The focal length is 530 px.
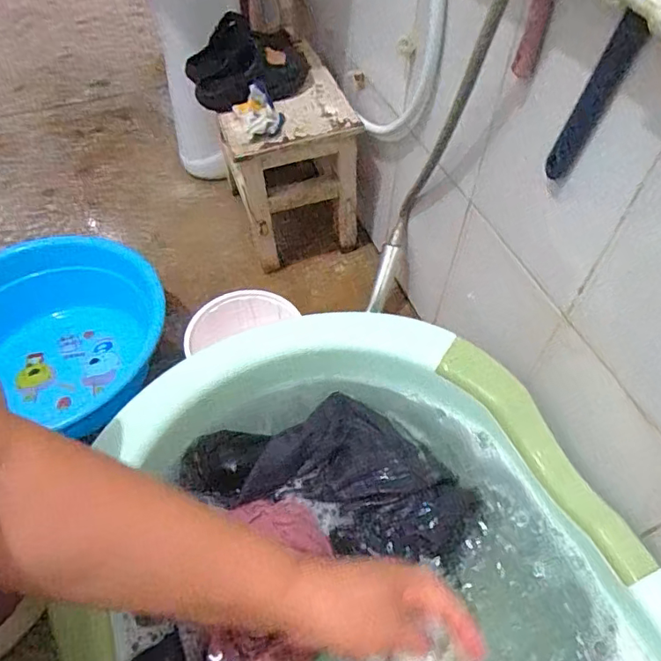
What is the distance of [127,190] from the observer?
118.7 cm

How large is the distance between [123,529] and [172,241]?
32.33 inches

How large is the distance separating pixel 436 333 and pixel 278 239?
41.6 cm

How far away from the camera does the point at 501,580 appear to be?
1.710 feet

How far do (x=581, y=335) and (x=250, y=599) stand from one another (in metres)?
0.411

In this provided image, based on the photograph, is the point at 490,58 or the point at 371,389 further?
the point at 371,389

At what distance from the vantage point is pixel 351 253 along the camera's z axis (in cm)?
101.3

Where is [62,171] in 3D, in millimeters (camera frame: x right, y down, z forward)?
(-625, -372, 1207)

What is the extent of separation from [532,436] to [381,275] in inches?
15.30

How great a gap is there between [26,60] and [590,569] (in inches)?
72.40

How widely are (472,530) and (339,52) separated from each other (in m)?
0.813

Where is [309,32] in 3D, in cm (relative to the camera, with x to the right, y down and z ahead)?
(-4.7, -66.0, 114.2)

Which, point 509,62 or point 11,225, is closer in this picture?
point 509,62

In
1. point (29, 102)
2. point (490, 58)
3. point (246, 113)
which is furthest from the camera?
point (29, 102)

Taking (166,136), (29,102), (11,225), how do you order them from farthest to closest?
(29,102), (166,136), (11,225)

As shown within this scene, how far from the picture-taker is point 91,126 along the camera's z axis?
132.0 cm

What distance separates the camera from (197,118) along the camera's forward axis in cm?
128.2

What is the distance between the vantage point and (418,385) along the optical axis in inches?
25.14

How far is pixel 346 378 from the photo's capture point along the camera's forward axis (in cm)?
65.1

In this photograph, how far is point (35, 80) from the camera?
1.470m

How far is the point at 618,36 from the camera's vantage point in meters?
0.400

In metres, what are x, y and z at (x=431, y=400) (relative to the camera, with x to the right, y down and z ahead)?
(0.121, 0.083, 0.638)

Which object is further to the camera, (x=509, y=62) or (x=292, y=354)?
(x=292, y=354)
